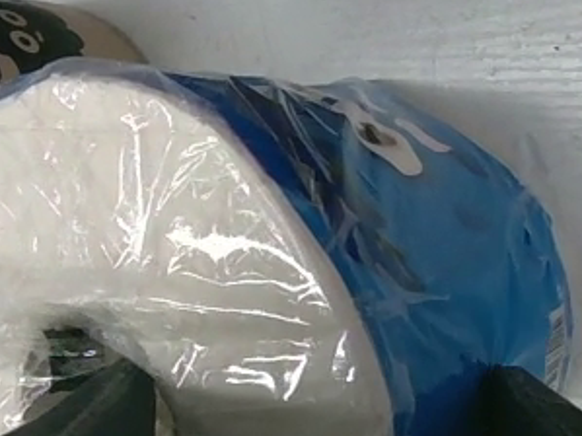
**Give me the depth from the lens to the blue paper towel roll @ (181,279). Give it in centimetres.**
The blue paper towel roll @ (181,279) sits about 12.7 centimetres away.

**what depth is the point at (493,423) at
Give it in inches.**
Looks like 5.4 inches.

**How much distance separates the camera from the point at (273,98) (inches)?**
About 5.4 inches from the camera.

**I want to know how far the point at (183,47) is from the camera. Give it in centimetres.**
Around 25.5 centimetres.

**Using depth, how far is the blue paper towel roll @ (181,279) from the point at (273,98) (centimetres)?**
3.3 centimetres

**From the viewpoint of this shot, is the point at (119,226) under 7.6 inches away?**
yes

